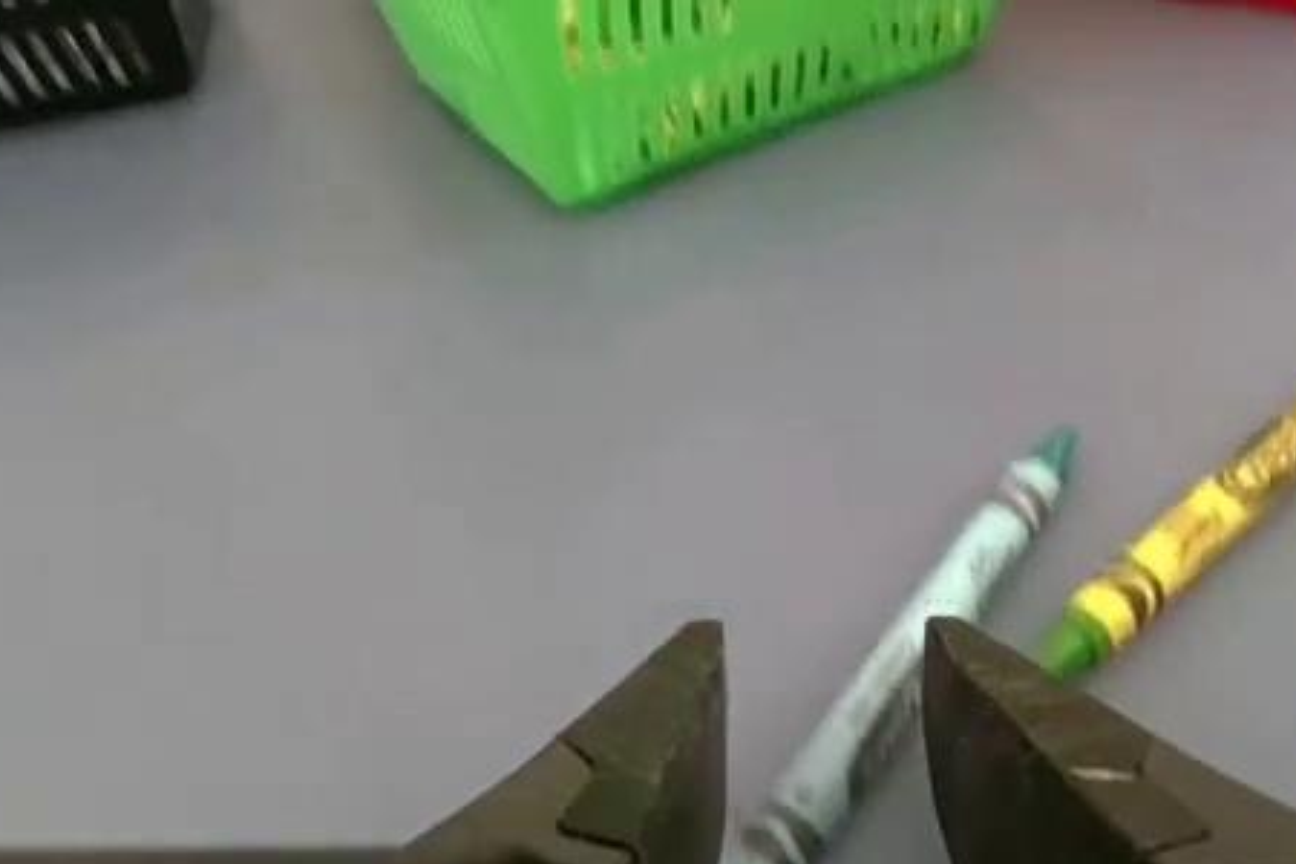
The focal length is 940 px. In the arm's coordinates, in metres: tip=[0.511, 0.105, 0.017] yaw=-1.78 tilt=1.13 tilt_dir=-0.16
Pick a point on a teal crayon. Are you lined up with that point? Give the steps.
Teal crayon: at (891, 692)
Going straight down, the gripper lands at: (834, 738)
Offset right in the picture ≈ 0.008 m
Offset up in the picture ≈ 0.006 m
Picture right, in the arm's axes = (cos(yaw), sin(yaw)) = (cos(-1.78), sin(-1.78)) = (-0.208, -0.978)
Picture up, in the arm's axes = (-sin(yaw), cos(yaw)) = (0.978, -0.208)
Move = offset right × picture right + offset up × picture up = 0.008 × (-0.208, -0.978) + 0.006 × (0.978, -0.208) = (0.004, -0.009) m
Goal = tip + move = (0.511, 0.105) + (0.004, -0.009) = (0.515, 0.096) m
Distance to move = √(0.004² + (-0.009)²) = 0.010 m
Lined up (within 0.02 m)? 0.010 < 0.02, so yes
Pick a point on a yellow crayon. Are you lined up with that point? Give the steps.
Yellow crayon: at (1234, 496)
Going straight down, the gripper lands at: (834, 738)
Offset right in the picture ≈ 0.059 m
Offset up in the picture ≈ 0.033 m
Picture right, in the arm's axes = (cos(yaw), sin(yaw)) = (cos(-1.78), sin(-1.78)) = (-0.208, -0.978)
Picture up, in the arm's axes = (-sin(yaw), cos(yaw)) = (0.978, -0.208)
Move = offset right × picture right + offset up × picture up = 0.059 × (-0.208, -0.978) + 0.033 × (0.978, -0.208) = (0.020, -0.065) m
Goal = tip + move = (0.511, 0.105) + (0.020, -0.065) = (0.531, 0.040) m
Distance to move = √(0.020² + (-0.065)²) = 0.068 m
Lined up (within 0.02 m)? 0.068 ≥ 0.02, so no
